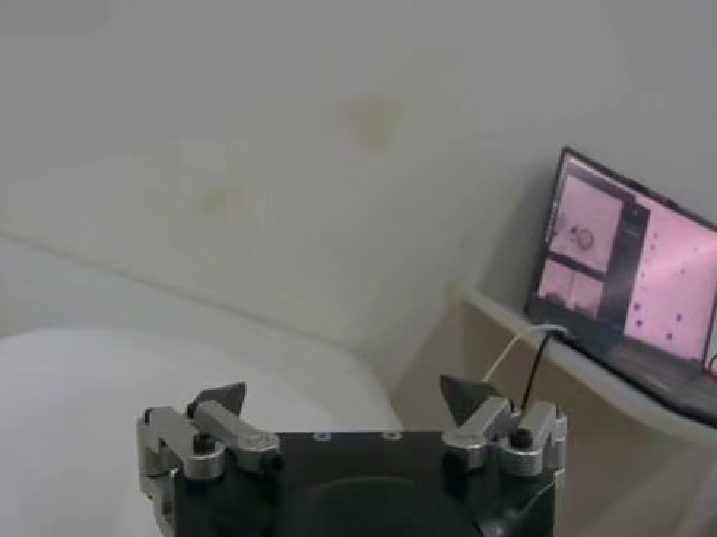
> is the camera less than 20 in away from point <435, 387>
No
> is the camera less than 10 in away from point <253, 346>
No
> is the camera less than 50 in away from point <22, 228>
Yes
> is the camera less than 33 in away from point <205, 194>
Yes
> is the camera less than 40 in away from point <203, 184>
Yes
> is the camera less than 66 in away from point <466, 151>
Yes
